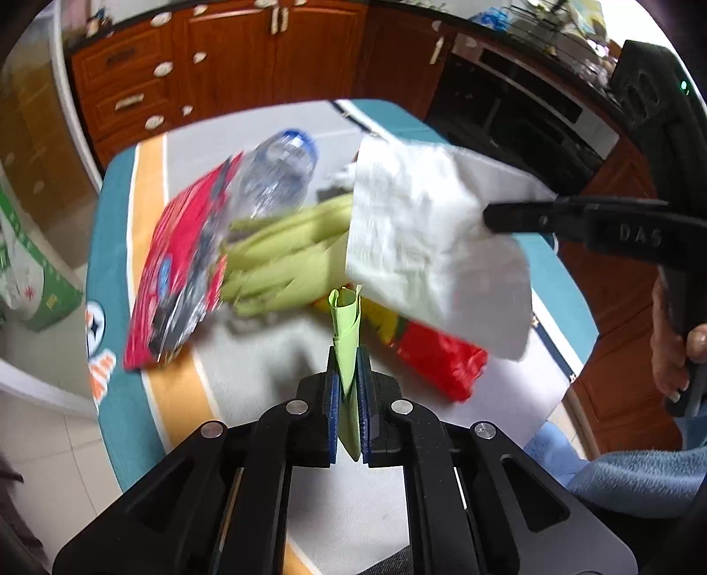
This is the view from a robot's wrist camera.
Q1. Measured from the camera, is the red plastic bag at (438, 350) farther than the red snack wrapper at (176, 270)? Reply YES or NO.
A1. YES

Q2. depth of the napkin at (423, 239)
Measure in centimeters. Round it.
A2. 15 cm

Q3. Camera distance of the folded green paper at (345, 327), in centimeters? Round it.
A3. 10 cm

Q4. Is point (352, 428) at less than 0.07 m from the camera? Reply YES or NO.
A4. NO

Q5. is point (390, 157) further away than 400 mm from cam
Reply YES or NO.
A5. NO

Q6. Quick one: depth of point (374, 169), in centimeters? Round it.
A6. 15 cm

